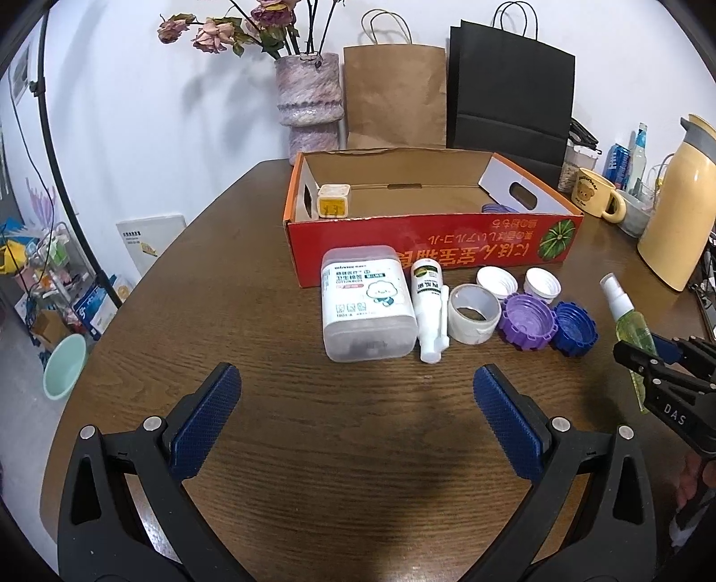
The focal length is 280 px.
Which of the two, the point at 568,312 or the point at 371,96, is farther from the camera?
the point at 371,96

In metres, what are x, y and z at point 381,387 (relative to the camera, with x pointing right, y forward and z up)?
(0.017, 0.179, -0.070)

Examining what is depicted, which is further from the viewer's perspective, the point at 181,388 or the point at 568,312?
the point at 568,312

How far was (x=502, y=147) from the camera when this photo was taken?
1.412ft

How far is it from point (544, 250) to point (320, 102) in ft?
1.424

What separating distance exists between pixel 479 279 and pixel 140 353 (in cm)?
32.4

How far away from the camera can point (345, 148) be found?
574mm

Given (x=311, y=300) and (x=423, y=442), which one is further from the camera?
(x=311, y=300)

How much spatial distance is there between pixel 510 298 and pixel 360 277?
0.131 metres

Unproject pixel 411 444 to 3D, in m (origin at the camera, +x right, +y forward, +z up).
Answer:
(0.034, 0.147, -0.099)

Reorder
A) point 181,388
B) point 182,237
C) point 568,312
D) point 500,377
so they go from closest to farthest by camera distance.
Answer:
point 500,377 → point 181,388 → point 568,312 → point 182,237

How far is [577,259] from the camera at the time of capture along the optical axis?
0.282m

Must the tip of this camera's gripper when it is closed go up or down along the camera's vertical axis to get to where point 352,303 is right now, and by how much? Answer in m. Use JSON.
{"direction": "up", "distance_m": 0.022}

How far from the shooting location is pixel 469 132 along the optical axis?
16.82 inches

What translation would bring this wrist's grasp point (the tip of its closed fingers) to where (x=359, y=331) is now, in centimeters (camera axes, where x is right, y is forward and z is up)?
(0.2, 4.5, 0.4)

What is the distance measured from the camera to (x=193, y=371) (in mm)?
185

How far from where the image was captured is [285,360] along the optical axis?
196 mm

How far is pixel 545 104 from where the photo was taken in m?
0.351

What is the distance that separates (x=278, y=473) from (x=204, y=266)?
0.241 meters

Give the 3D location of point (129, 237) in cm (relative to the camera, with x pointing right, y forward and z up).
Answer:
(-89.7, 80.6, 18.5)

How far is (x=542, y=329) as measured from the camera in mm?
185

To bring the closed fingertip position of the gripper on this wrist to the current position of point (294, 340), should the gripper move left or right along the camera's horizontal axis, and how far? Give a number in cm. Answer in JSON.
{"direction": "left", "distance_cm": 4.8}

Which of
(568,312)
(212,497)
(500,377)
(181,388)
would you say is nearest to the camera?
(500,377)

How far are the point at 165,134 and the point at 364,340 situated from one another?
81.1 cm

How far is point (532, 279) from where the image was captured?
9.15 inches

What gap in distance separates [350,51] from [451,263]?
18.86 inches

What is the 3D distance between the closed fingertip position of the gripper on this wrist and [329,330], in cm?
4.7
